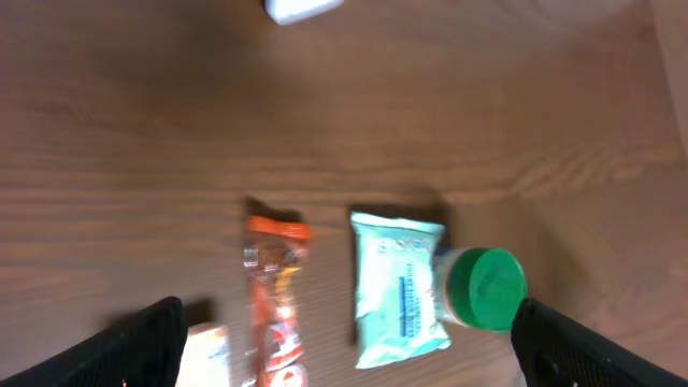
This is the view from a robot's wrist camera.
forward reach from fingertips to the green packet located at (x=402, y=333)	14cm
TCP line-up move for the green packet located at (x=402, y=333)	Right by 5cm, then down by 16cm
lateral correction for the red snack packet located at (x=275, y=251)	Left
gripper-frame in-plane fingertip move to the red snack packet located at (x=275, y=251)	Left by 5cm, then down by 8cm
